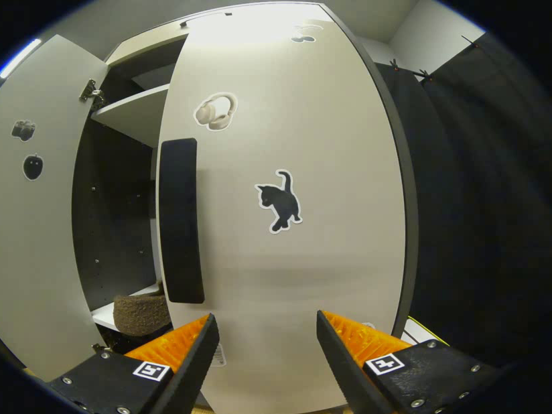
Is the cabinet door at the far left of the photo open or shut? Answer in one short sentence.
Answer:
The door at the far left is open.
Can you tell how far the shelves at x=132, y=112 is from the camera (centimeters)? Tell me briefly.
Answer:
33.3 cm, roughly.
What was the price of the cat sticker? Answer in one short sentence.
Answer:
I can't tell the sticker's price from the photo.
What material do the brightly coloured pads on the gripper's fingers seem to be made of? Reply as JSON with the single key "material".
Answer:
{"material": "soft plastic or rubber"}
What distance separates the surface at x=216, y=366 from the camera (centimeters)? Tell me briefly.
Answer:
The surface at x=216, y=366 sits about 15.8 cm away.
Ranking the surface at x=179, y=143 and the surface at x=144, y=266 by distance from the camera, which comes out farther? Tell me briefly.
Answer:
The surface at x=144, y=266, it's more distant.
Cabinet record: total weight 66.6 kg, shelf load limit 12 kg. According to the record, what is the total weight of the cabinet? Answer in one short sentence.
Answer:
The cabinet's total weight is 66.6 kg.
